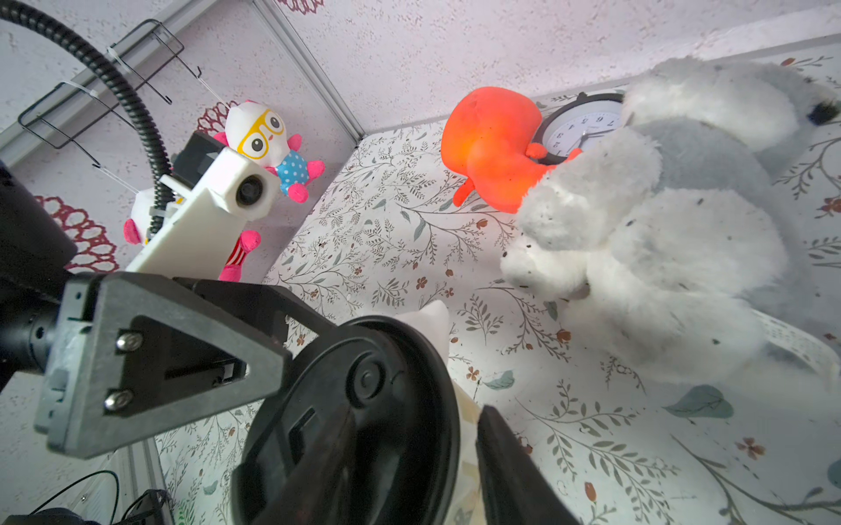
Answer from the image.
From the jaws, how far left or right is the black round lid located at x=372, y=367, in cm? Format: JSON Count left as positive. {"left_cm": 1.8}
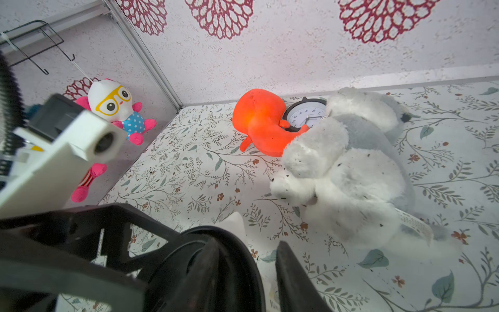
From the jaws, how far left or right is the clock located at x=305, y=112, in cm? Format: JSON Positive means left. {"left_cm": -13.2}
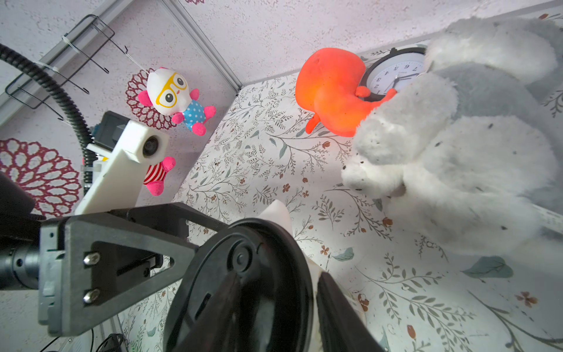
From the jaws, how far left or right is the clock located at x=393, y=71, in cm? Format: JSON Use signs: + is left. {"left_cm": -18.8}
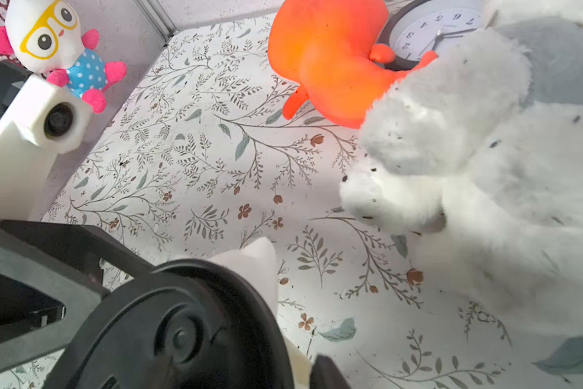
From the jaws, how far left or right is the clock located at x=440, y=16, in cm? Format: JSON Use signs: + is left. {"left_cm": -19.0}
